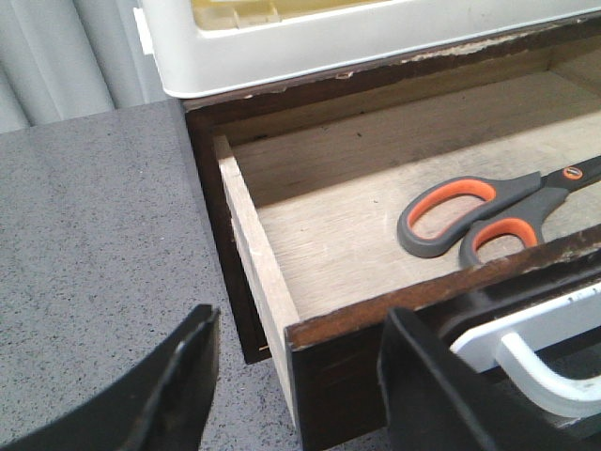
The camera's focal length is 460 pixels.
<question>Tell me if the scissors located at <516, 207> is on the right or left side of the gripper as shown in the photo.</question>
<answer>Right</answer>
<question>From the camera's perspective, does the hand sit right or left of the drawer located at <314, 162>?</question>
<answer>Left</answer>
